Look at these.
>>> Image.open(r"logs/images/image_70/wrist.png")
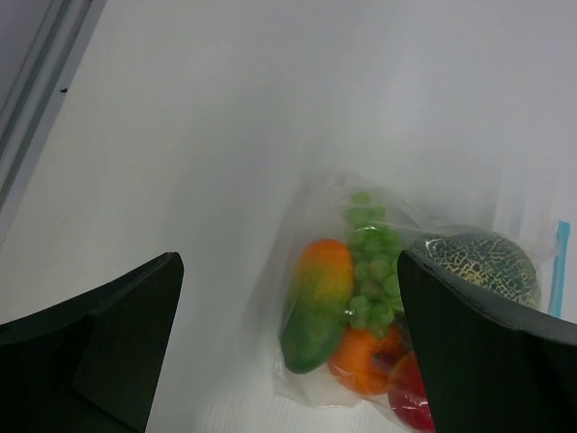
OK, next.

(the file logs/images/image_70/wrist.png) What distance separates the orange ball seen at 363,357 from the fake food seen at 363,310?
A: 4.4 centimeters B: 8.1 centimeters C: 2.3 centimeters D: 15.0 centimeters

A: 4.4 centimeters

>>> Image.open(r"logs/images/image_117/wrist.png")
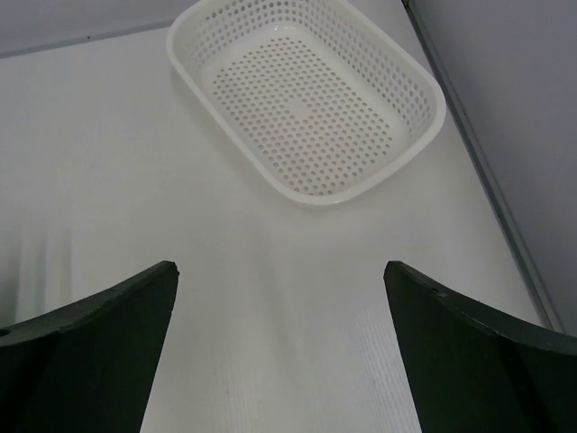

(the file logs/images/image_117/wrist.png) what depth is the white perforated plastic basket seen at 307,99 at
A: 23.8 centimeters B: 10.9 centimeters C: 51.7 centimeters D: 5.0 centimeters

C: 51.7 centimeters

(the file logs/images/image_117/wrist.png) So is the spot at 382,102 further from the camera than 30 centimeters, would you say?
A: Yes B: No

A: Yes

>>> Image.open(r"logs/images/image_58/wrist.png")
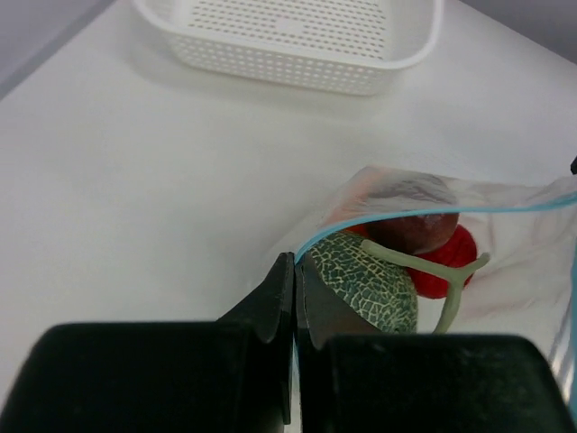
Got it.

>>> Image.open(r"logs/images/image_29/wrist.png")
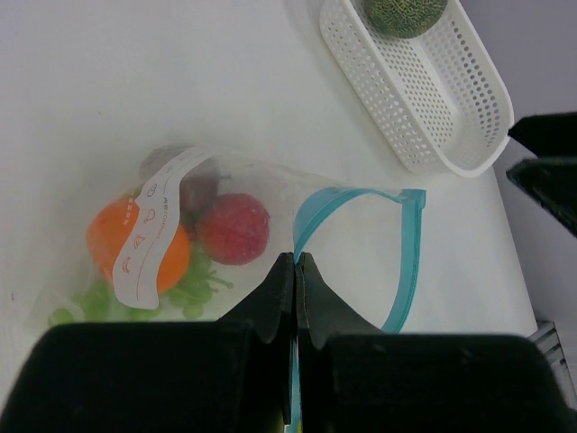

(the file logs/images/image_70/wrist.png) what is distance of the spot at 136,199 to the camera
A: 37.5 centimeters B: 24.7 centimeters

A: 37.5 centimeters

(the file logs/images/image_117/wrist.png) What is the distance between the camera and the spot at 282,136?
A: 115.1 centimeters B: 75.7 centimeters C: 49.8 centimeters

C: 49.8 centimeters

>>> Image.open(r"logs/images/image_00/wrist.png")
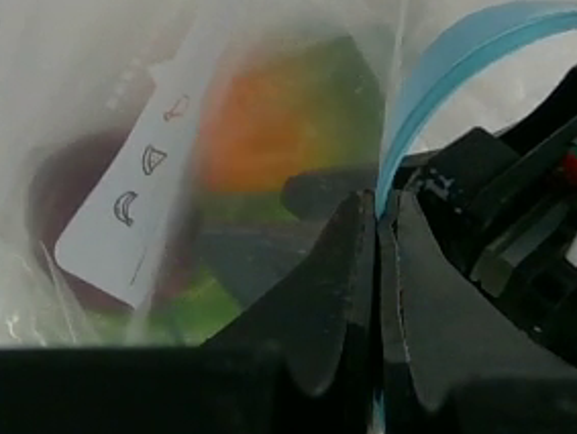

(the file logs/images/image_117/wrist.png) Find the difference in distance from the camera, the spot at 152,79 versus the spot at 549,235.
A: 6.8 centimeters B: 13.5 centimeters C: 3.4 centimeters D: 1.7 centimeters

B: 13.5 centimeters

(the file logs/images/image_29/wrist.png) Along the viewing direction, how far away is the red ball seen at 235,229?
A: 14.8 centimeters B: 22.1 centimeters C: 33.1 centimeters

C: 33.1 centimeters

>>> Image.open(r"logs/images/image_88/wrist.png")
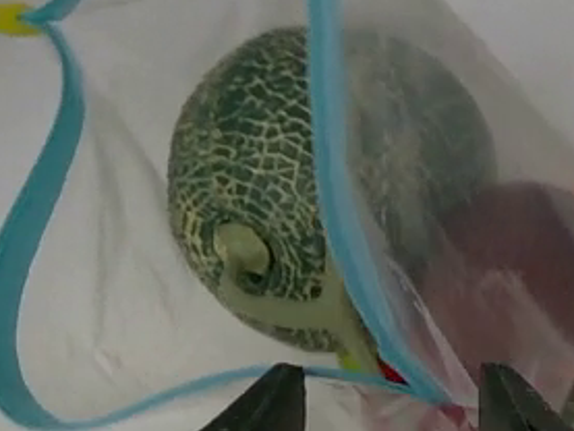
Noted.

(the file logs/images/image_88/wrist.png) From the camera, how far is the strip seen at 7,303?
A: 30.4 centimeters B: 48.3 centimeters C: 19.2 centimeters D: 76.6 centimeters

B: 48.3 centimeters

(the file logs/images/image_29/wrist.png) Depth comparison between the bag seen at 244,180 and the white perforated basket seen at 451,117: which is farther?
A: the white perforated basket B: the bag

A: the white perforated basket

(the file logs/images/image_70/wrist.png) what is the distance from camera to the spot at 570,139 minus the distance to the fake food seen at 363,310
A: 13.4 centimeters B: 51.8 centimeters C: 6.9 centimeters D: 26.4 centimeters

A: 13.4 centimeters

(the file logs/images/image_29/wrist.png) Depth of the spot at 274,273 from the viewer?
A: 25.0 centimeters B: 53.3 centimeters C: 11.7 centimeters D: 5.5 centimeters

C: 11.7 centimeters

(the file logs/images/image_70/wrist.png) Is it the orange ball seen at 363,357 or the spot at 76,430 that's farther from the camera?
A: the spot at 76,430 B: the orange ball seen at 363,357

B: the orange ball seen at 363,357

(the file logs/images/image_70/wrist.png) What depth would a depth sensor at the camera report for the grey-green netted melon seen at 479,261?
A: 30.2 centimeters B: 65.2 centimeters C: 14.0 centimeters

A: 30.2 centimeters

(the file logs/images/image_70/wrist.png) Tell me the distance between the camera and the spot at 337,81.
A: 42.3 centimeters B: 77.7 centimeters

A: 42.3 centimeters

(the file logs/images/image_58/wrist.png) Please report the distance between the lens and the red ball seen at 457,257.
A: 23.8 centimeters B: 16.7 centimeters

A: 23.8 centimeters

